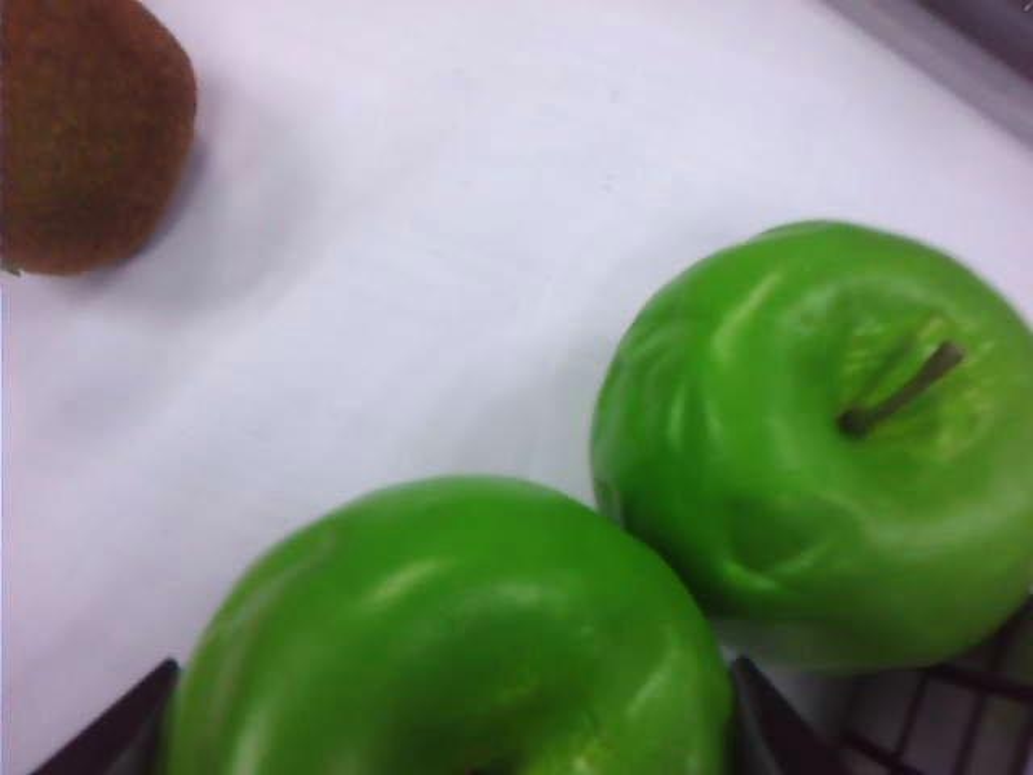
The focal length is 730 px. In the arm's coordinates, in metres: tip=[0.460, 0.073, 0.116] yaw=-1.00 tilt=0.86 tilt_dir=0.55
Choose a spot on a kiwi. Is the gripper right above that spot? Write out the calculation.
Kiwi: pixel (99, 89)
Going straight down, the gripper lands at: (457, 670)
Error right in the picture: about -0.083 m
Error up in the picture: about 0.110 m
Picture right, in the arm's axes = (cos(yaw), sin(yaw)) = (cos(-1.00), sin(-1.00)) = (0.540, -0.841)
Picture up, in the arm's axes = (-sin(yaw), cos(yaw)) = (0.841, 0.540)
Move = error right * picture right + error up * picture up = -0.083 * (0.540, -0.841) + 0.110 * (0.841, 0.540) = (0.048, 0.129) m
Target = tip + move = (0.460, 0.073) + (0.048, 0.129) = (0.508, 0.202) m
Length of the move = sqrt(0.048^2 + 0.129^2) = 0.138 m
Lined up (within 0.02 m)? 0.138 >= 0.02, so no
